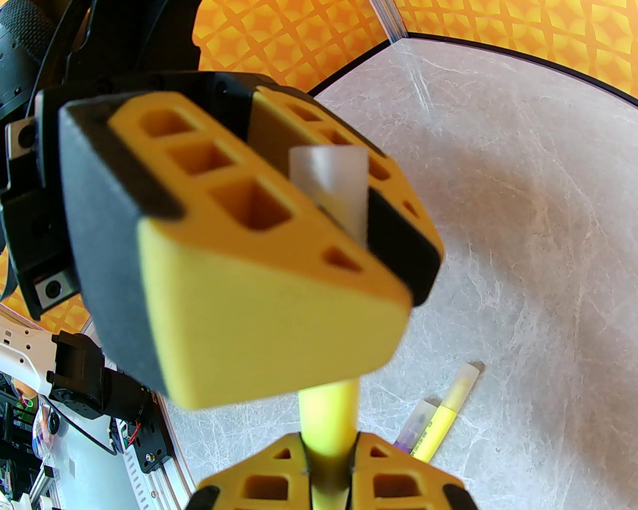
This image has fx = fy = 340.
how far is the yellow pen at pixel (328, 416) from the translucent pen cap at pixel (331, 184) in real life
Answer:
about 5.0 cm
how far is the point at (540, 51) from the point at (375, 254) in real life
Answer:
about 55.3 cm
how far is the point at (422, 130) from the point at (480, 277) in real life
Answer:
about 21.3 cm
how far is the point at (74, 313) from the point at (278, 41) in real life
Answer:
about 67.5 cm
Checking: how far is the yellow pen at pixel (328, 416) from my camera right now?
Answer:
about 7.1 cm
camera to the translucent pen cap at pixel (331, 184) distance pls
Answer:
about 5.6 cm
depth of the point at (572, 200)
Answer:
about 23.9 cm
